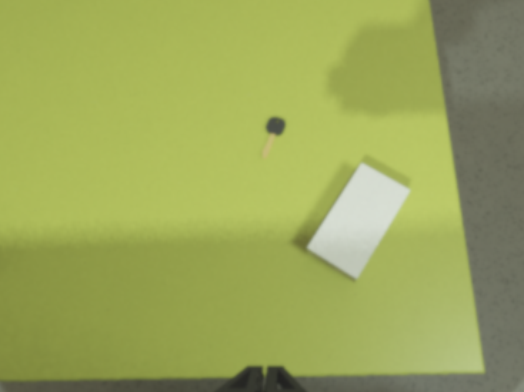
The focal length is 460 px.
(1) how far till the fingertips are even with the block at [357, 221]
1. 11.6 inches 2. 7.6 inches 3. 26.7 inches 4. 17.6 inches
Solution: 1. 11.6 inches
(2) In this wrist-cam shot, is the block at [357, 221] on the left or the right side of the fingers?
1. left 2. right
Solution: 2. right
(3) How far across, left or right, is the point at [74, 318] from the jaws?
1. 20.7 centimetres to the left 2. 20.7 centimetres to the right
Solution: 1. 20.7 centimetres to the left
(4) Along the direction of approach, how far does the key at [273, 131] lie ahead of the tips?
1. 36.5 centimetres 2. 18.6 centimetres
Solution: 1. 36.5 centimetres
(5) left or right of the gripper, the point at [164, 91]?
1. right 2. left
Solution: 2. left
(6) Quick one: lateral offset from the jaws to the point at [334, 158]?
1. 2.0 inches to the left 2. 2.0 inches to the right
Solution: 2. 2.0 inches to the right
